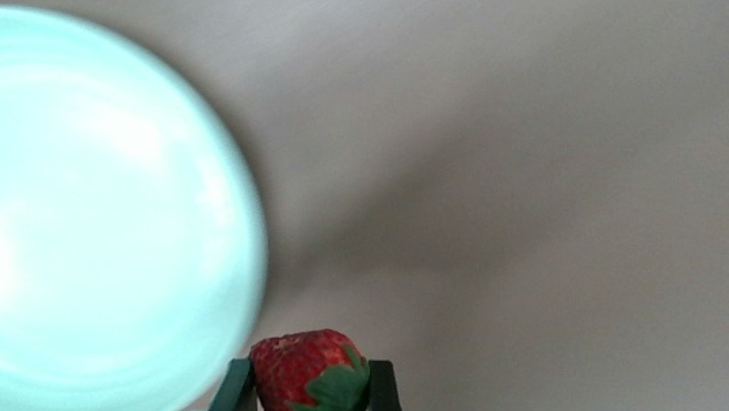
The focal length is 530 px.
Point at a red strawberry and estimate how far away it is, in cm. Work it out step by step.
Location: (306, 384)
Endpoints: (260, 401), (368, 381)
Size in pixels = sqrt((368 - 260)**2 + (401 - 381)**2) = 110 px
True size ~ 3.1 cm
Depth = focal length * true size / size in pixels = 530 * 3.1 / 110 = 14.9 cm
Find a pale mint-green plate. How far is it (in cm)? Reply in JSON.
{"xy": [54, 228], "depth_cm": 24.5}
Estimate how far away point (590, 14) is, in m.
0.224
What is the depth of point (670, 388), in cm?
27.2
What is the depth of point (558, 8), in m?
0.224
